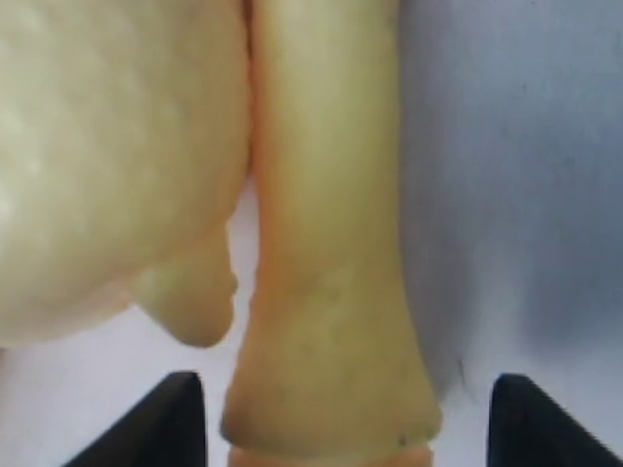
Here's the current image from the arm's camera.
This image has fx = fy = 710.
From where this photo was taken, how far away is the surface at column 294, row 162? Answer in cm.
12.5 cm.
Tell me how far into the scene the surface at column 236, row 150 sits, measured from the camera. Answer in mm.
114 mm.
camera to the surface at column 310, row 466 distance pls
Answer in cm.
11.9 cm.
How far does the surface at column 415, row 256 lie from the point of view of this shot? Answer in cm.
15.3 cm.
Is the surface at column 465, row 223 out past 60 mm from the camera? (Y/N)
Y.
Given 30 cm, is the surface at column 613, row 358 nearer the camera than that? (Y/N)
Y.
